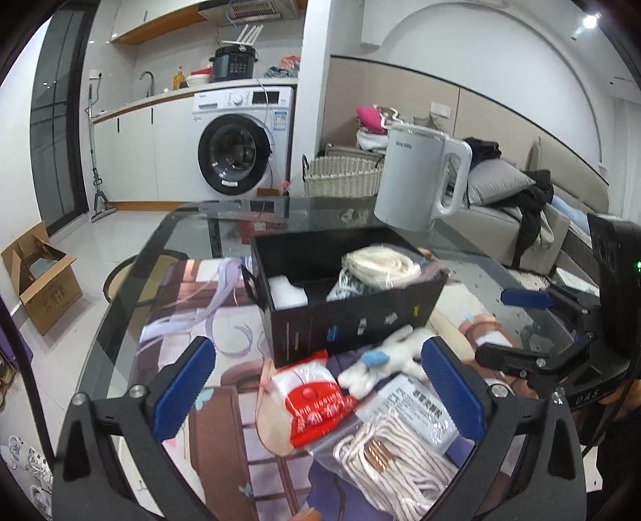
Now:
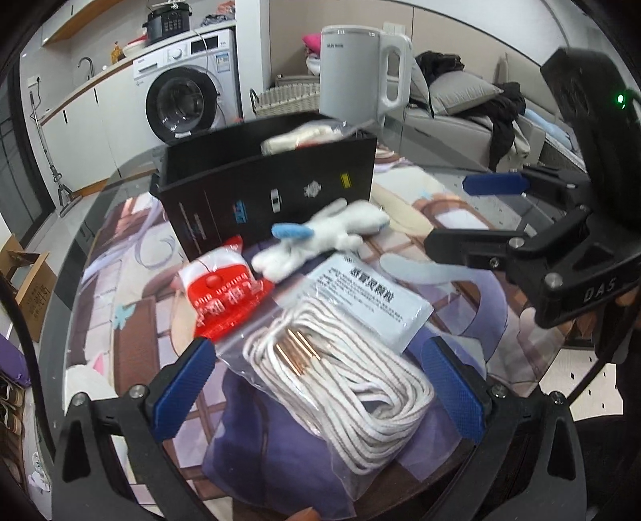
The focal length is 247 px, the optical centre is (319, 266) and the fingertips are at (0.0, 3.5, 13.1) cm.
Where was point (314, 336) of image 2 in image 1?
[389, 445]
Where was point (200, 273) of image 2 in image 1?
[296, 384]
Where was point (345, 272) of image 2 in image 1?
[409, 393]
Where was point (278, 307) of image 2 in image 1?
[359, 420]
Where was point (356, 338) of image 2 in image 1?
[419, 448]
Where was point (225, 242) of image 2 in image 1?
[313, 355]
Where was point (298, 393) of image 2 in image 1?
[379, 484]
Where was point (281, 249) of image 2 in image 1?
[361, 370]
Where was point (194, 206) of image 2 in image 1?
[298, 326]
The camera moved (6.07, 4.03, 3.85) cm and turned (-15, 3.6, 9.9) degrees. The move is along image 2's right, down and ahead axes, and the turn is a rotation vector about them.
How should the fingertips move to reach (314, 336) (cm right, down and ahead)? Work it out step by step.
Match in image 1: (389, 445)
Lens distortion: too large to triangulate
Estimated depth ≈ 12.6 cm
Right of the camera = (x − centre x) × depth ÷ focal length = (314 − 319) × 12.6 ÷ 247 = -0.3 cm
Down from the camera = (y − centre y) × depth ÷ focal length = (336 − 266) × 12.6 ÷ 247 = 3.6 cm
Offset = (right, down, depth) − fingertips = (-0.3, 3.6, 12.6) − (0.0, 3.5, 13.1) = (-0.3, 0.1, -0.5) cm
Between the fingers? yes
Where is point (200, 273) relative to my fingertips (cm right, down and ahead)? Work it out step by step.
Match in image 1: (296, 384)
Lens distortion: too large to triangulate
Estimated depth ≈ 14.9 cm
Right of the camera ≈ -7.8 cm
Down from the camera ≈ 0.5 cm
Offset = (right, down, depth) − fingertips = (-7.8, 0.5, 14.9) − (0.0, 3.5, 13.1) = (-7.8, -3.0, 1.8) cm
Between the fingers? no
